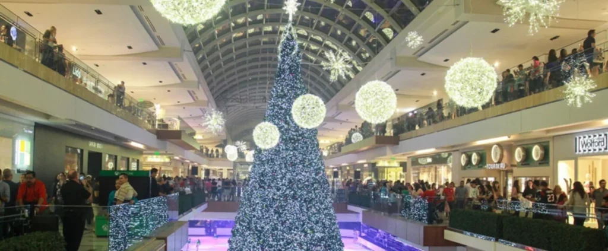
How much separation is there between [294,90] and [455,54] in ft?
32.1

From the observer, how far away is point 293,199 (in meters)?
14.2

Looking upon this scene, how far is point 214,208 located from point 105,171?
55.7ft

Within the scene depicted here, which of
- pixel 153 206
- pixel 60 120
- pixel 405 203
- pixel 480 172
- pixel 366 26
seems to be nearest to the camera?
pixel 153 206

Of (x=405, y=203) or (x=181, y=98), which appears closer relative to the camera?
(x=405, y=203)

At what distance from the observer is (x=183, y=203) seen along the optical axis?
21562mm

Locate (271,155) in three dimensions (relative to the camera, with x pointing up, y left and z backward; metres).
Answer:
(-0.74, 0.81, -14.34)

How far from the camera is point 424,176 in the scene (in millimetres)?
32125

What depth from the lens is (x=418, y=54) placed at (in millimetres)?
23141

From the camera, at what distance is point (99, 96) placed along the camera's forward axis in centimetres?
1736

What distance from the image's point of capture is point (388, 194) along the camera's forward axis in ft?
70.3

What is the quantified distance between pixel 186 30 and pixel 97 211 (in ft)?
72.2

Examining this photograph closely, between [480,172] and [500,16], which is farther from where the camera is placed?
[480,172]

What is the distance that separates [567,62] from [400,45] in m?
10.8

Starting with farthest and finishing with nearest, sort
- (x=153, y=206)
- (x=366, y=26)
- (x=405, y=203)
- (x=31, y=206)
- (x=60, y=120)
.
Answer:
(x=366, y=26)
(x=405, y=203)
(x=60, y=120)
(x=153, y=206)
(x=31, y=206)

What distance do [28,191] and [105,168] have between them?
50.9 ft

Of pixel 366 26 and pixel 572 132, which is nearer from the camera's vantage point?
pixel 572 132

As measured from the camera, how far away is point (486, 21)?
52.2ft

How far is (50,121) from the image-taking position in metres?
15.5

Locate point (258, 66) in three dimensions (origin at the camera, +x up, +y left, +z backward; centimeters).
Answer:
(550, 421, -5409)

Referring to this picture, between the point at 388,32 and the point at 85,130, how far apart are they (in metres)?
16.1

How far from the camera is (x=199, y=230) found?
37719mm

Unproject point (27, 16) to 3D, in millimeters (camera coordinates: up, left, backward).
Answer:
(3067, 7777, -16391)
